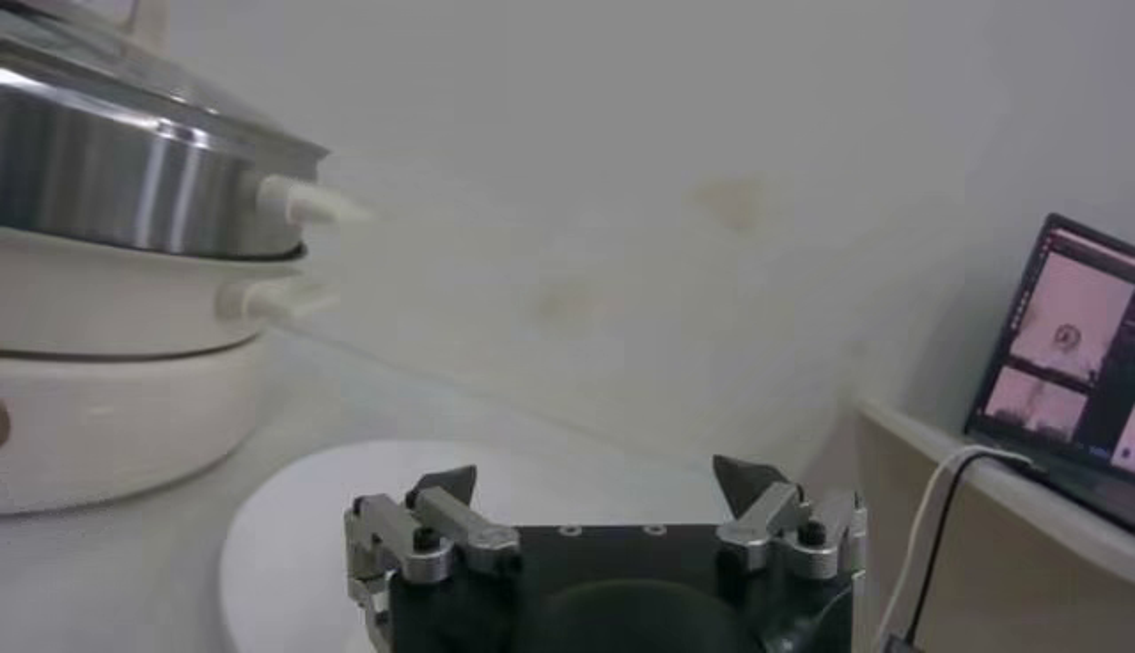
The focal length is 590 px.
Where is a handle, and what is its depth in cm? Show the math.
Location: (302, 203)
Edges: (257, 192), (367, 219)
Apparent span = √((367 - 257)² + (219 - 192)²) = 113 px
Physical span ≈ 6.4 cm
Distance = focal length · physical span / apparent span = 590 · 6.4 / 113 = 33.4 cm
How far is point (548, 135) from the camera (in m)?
0.66
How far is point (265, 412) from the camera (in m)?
0.48
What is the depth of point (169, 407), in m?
0.33
